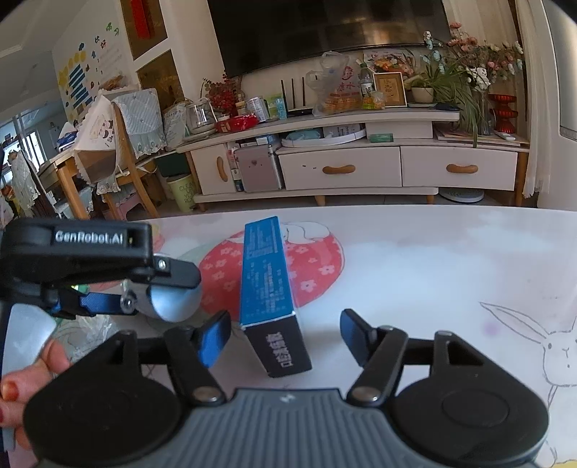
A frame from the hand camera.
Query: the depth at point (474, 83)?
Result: 75.0 centimetres.
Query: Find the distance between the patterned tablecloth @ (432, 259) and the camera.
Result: 19.2 centimetres.
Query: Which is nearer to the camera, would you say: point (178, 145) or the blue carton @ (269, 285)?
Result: The blue carton @ (269, 285).
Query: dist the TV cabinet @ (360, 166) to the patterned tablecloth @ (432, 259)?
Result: 96.9 centimetres.
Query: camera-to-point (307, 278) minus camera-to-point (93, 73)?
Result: -128.8 centimetres.
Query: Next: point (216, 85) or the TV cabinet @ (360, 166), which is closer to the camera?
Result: The TV cabinet @ (360, 166).
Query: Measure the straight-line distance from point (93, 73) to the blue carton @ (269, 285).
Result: 274.0 centimetres.
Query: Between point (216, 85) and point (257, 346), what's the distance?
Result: 163.1 centimetres.
